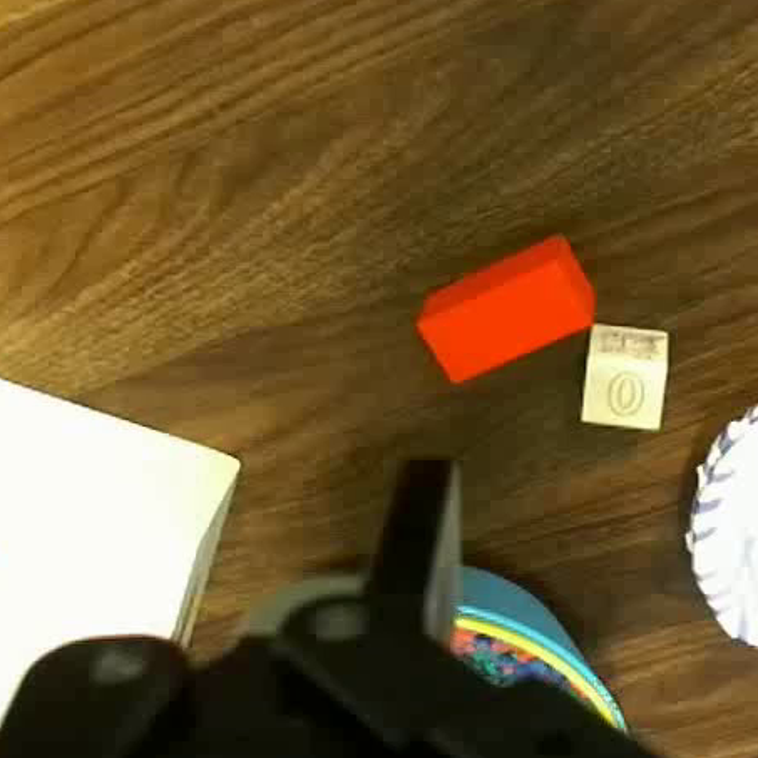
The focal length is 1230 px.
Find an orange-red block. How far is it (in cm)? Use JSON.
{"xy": [517, 305], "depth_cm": 45.1}
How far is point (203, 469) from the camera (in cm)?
51.5
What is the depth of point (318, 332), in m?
0.50
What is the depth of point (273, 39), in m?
0.44
